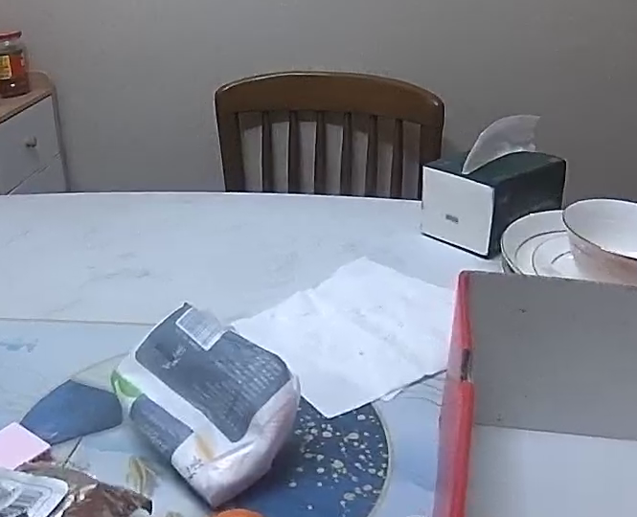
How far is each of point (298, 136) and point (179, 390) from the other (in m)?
1.07

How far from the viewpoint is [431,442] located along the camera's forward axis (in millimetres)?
434

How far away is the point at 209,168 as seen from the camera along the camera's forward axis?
1492mm

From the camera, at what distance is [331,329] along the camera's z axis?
548 millimetres

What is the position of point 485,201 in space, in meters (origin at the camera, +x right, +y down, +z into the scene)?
(0.156, -0.055, 0.656)

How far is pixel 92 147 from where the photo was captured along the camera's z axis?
1487 millimetres

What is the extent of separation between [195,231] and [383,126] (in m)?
0.74

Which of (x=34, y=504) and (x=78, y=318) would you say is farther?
(x=78, y=318)

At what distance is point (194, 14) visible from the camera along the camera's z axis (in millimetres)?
1356

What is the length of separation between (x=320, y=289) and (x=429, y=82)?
88.6 centimetres

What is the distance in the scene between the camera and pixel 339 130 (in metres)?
1.42

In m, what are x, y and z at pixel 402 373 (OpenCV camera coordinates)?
(0.060, 0.080, 0.500)

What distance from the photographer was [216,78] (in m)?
1.41

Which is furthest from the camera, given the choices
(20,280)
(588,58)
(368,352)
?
(588,58)

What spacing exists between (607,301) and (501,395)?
0.09 meters

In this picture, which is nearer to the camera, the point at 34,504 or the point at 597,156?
the point at 34,504

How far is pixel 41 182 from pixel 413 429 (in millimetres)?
1152

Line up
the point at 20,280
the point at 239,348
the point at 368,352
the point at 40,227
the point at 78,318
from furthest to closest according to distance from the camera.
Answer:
the point at 40,227, the point at 20,280, the point at 78,318, the point at 368,352, the point at 239,348

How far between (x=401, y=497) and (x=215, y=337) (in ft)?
0.47

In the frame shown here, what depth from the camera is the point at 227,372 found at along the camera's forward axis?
1.325 ft

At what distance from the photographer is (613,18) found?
1.29m

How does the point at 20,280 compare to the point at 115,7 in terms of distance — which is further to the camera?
the point at 115,7

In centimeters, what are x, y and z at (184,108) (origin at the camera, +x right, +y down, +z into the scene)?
(-26.8, -31.3, 143.8)
